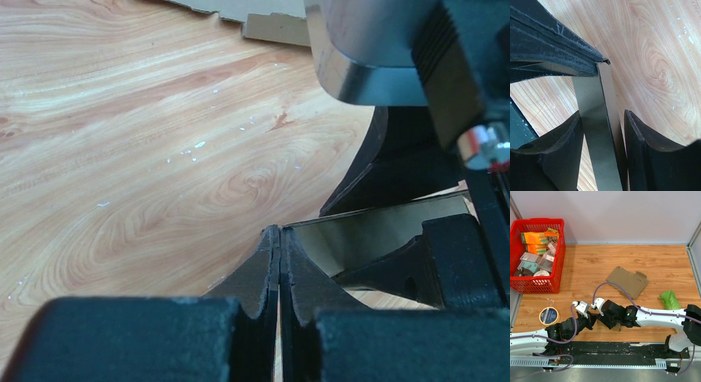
Operator: Could you estimate how far the paper box at [373, 230] is from the camera (cm)?
Robot: Somewhere near 16.2 centimeters.
Operator: How far away from the viewer does pixel [166, 202] sit (cm)?
Robot: I'd estimate 23.9 centimeters.
Operator: the depth at pixel [228, 152] (cm)?
Robot: 26.7 centimeters.
Operator: Report the point-to-point distance between pixel [166, 202] and pixel [135, 52]. I need it in cm.
Robot: About 13.2 centimeters, straight-line.
Operator: the depth at pixel [459, 359] (cm)?
Robot: 2.9 centimeters.
Operator: I want to know how far pixel [30, 135] is from the camera. I need it in cm.
Robot: Pixel [30, 135] sits about 23.5 centimeters away.
Operator: How far is pixel [30, 135] to the paper box at [373, 230] (cm)?
Robot: My estimate is 22.3 centimeters.
Operator: What depth does the camera see pixel [379, 284] at (cm)?
Robot: Somewhere near 13.8 centimeters.
